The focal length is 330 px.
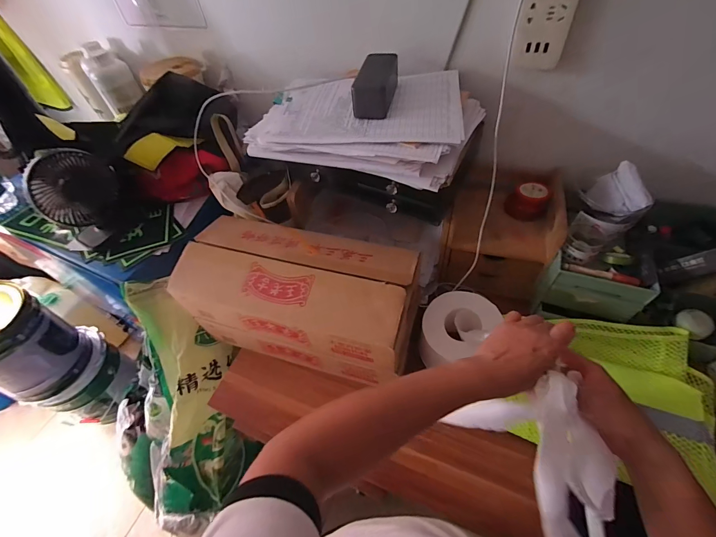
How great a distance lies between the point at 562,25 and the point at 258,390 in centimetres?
75.5

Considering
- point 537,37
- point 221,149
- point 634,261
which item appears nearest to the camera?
point 537,37

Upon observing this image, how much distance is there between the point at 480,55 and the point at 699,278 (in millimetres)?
510

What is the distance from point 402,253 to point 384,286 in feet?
0.303

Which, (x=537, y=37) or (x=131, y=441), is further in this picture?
(x=131, y=441)

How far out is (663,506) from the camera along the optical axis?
303 mm

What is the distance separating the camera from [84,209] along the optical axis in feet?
2.023

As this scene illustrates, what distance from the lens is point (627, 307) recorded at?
20.70 inches

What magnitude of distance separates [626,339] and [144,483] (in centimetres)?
131.2

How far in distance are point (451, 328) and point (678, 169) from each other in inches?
21.70

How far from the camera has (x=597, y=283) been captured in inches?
20.51

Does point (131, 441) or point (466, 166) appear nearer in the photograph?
point (466, 166)

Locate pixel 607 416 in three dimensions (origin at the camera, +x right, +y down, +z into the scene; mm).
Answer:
(257, 153, 337)

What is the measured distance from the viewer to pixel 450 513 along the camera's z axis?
50.0cm

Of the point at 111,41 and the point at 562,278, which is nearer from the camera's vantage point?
the point at 562,278

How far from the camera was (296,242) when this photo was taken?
1.859ft

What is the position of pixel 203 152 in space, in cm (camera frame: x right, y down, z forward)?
(-32.2, -24.2, 68.1)

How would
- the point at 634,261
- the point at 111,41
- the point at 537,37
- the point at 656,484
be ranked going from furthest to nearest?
the point at 111,41 → the point at 634,261 → the point at 537,37 → the point at 656,484

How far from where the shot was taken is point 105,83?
763mm

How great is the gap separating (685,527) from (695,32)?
772mm

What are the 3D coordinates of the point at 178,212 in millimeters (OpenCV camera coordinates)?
(-390, -121, 710)

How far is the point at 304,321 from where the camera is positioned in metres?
0.498

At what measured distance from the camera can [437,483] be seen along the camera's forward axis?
20.14 inches
